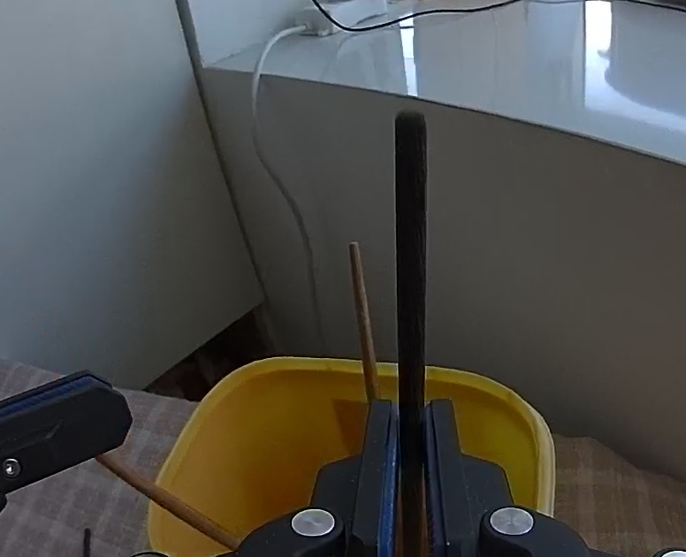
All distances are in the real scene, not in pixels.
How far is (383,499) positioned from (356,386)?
14.0cm

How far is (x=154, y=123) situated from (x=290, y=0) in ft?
0.65

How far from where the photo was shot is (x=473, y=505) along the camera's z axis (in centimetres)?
8.1

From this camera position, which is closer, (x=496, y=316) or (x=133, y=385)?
(x=496, y=316)

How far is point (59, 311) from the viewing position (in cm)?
50.4

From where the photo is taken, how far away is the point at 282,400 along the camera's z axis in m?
0.23

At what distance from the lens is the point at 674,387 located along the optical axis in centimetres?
27.4

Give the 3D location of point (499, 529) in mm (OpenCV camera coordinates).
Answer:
(22, 38, 73)

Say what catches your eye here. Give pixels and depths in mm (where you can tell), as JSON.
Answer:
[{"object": "black chopstick", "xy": [408, 263]}, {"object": "brown chopstick", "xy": [164, 503]}, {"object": "yellow tub", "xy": [279, 373], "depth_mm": 227}]

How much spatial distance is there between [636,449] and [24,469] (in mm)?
354

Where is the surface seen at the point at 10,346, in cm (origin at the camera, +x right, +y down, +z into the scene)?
(-33.7, 6.7, 47.2)

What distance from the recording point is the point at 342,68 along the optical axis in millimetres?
406

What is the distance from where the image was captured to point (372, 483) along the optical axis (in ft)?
0.29

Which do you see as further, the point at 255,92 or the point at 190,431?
the point at 255,92

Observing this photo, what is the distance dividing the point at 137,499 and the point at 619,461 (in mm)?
321

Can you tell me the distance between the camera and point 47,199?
1.500 ft

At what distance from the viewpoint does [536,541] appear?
0.07m

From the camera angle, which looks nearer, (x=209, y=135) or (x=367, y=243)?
(x=367, y=243)
